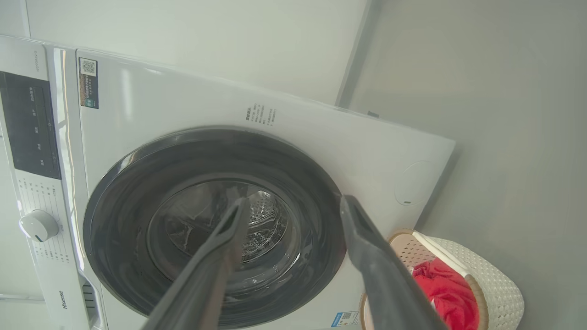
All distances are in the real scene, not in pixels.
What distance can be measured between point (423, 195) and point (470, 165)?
10.4 cm

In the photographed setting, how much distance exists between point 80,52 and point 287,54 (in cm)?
63.7

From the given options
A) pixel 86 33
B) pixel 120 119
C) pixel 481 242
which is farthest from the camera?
pixel 86 33

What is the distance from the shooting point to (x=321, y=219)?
0.430m

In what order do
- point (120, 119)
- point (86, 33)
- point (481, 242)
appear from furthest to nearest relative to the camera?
1. point (86, 33)
2. point (481, 242)
3. point (120, 119)

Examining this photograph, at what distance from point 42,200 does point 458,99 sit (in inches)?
29.84

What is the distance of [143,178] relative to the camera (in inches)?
12.36

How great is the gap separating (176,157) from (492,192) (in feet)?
1.750

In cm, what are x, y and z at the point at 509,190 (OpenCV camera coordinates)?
(37.2, 1.1, 37.3)

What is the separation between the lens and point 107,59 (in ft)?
0.847

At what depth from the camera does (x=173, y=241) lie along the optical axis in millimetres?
460

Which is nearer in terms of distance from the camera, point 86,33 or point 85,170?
point 85,170

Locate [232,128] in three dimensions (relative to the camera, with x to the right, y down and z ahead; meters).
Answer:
(-0.085, -0.079, 0.319)

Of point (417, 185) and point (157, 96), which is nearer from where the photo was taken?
point (157, 96)

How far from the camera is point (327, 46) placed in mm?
784

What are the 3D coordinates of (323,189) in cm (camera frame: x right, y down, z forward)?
(5.3, 0.9, 38.9)

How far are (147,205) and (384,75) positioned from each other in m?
0.748

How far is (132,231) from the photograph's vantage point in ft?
1.202

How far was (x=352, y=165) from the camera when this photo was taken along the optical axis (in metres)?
0.410

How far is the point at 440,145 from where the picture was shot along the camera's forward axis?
0.445 metres

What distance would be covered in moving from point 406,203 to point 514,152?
7.88 inches

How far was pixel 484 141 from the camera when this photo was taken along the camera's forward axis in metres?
0.420

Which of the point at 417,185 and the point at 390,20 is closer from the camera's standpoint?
the point at 417,185
